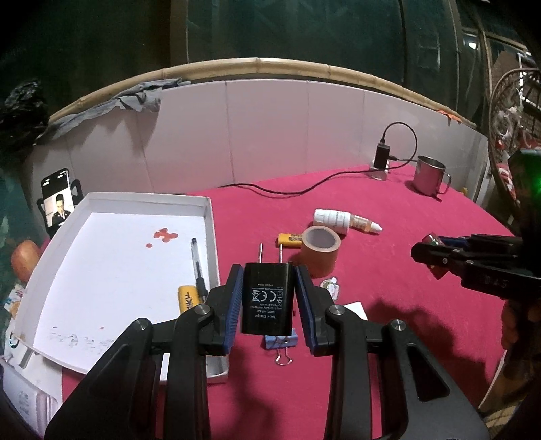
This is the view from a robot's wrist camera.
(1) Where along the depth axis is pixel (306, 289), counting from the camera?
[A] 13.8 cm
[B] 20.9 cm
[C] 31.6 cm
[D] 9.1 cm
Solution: [D] 9.1 cm
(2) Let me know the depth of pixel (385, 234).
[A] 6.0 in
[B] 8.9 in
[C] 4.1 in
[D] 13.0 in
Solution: [D] 13.0 in
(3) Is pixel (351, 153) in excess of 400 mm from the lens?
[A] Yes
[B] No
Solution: [A] Yes
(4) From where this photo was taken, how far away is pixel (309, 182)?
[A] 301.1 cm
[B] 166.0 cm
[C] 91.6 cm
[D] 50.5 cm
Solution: [D] 50.5 cm
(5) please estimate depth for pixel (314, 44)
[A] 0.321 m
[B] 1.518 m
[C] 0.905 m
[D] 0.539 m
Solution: [D] 0.539 m
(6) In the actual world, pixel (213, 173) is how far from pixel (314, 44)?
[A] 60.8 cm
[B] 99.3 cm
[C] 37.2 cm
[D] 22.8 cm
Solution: [A] 60.8 cm
